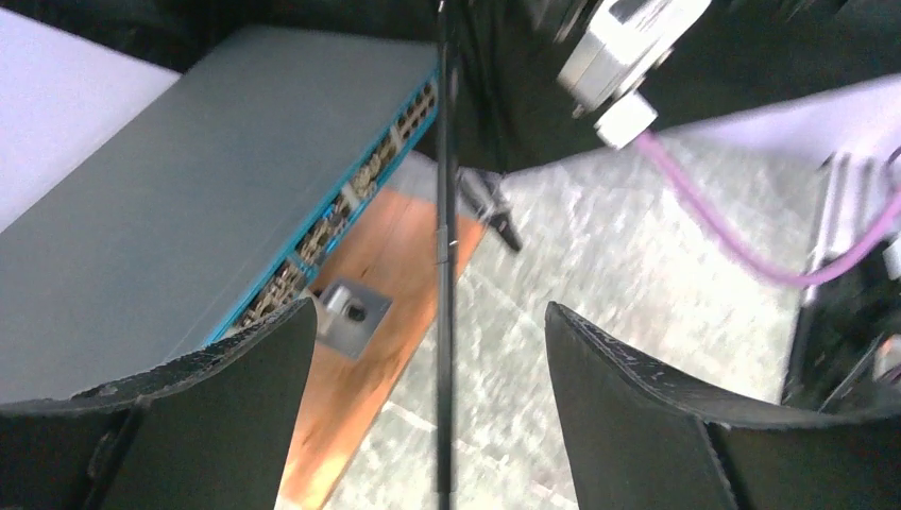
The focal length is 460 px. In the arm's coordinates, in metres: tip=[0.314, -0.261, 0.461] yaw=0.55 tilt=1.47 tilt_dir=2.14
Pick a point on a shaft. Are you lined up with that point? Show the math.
Shaft: pixel (444, 266)
Going straight down, the gripper lands at: (498, 488)
Gap right in the image ≈ 0.001 m
Gap up in the image ≈ 0.027 m
Image right, in the arm's axes = (cos(yaw), sin(yaw)) = (cos(0.55), sin(0.55)) = (0.853, 0.523)
Image up, in the arm's axes = (-sin(yaw), cos(yaw)) = (-0.523, 0.853)
Move = gap right × image right + gap up × image up = 0.001 × (0.853, 0.523) + 0.027 × (-0.523, 0.853) = (-0.013, 0.024) m
New position = tip + move = (0.314, -0.261) + (-0.013, 0.024) = (0.301, -0.237) m
Distance to move = √((-0.013)² + 0.024²) = 0.027 m
Lined up (within 0.02 m)? 0.027 ≥ 0.02, so no
